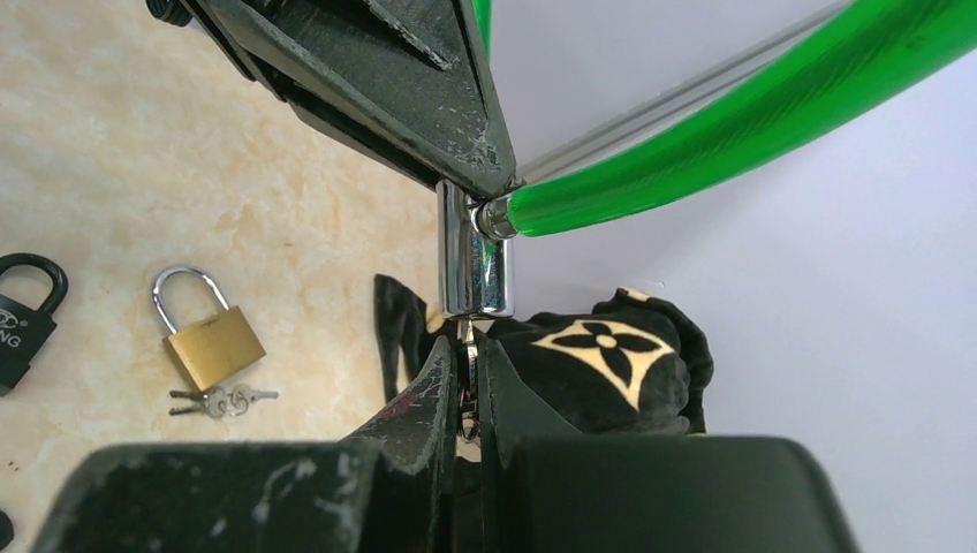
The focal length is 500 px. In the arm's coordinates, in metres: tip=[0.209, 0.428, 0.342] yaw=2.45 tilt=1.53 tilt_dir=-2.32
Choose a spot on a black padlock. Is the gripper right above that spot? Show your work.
Black padlock: pixel (29, 325)
Going straight down, the gripper lands at: (41, 498)
Gap right in the picture ~ -0.054 m
Gap up in the picture ~ 0.086 m
Picture right, in the arm's axes = (cos(yaw), sin(yaw)) = (cos(2.45), sin(2.45)) = (-0.770, 0.638)
Picture up, in the arm's axes = (-sin(yaw), cos(yaw)) = (-0.638, -0.770)
Move = gap right * picture right + gap up * picture up = -0.054 * (-0.770, 0.638) + 0.086 * (-0.638, -0.770) = (-0.013, -0.101) m
Target = tip + move = (0.209, 0.428) + (-0.013, -0.101) = (0.196, 0.327) m
Length of the move = sqrt((-0.013)**2 + (-0.101)**2) = 0.102 m
Lined up (within 0.02 m)? 0.102 >= 0.02, so no
